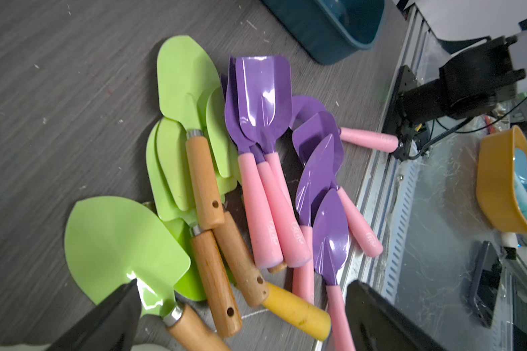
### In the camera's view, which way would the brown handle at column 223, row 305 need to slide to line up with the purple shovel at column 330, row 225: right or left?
right

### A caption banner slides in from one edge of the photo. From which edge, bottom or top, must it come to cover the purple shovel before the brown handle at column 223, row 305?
top

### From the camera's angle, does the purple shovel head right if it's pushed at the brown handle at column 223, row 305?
no

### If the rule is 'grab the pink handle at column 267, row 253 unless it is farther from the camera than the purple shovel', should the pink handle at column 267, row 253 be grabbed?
yes

